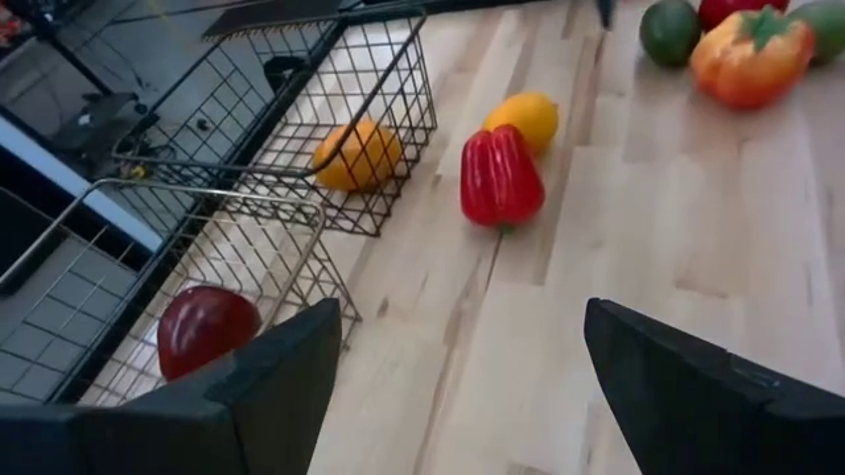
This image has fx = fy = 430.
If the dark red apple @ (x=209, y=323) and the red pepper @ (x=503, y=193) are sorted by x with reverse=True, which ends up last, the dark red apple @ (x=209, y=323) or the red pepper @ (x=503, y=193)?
the dark red apple

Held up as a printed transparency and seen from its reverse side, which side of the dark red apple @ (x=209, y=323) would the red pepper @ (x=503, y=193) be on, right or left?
left

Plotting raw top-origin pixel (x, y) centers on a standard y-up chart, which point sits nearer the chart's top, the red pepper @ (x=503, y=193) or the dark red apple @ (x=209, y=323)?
the dark red apple

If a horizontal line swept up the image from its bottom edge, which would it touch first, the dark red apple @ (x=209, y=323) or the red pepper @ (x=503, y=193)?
the dark red apple

